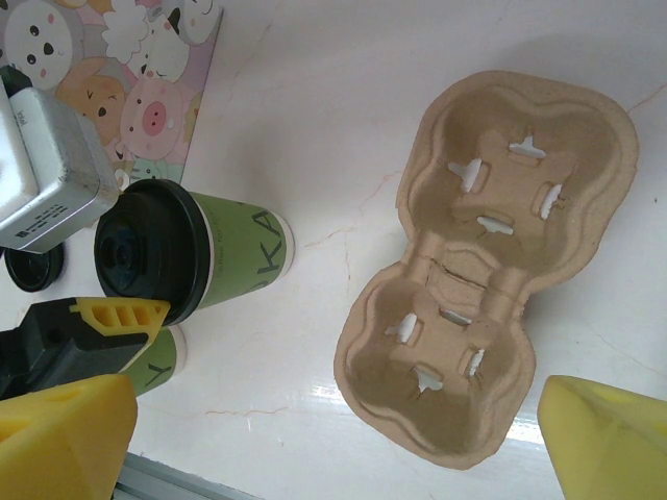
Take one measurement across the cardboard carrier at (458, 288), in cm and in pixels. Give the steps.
Physical size ~ 21.2 cm
Endpoints: (385, 436), (561, 82)
Size in the image = sqrt((561 - 385)**2 + (436 - 82)**2) = 395 px
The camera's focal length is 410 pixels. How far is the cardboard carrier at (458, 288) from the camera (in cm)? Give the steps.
Depth = focal length * physical size / size in the image = 410 * 21.2 / 395 = 22.0 cm
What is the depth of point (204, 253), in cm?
22.8
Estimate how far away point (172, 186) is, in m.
0.230
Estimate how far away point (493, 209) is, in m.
0.250
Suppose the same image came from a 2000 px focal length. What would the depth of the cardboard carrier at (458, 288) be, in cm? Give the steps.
Depth = focal length * physical size / size in the image = 2000 * 21.2 / 395 = 107.3 cm
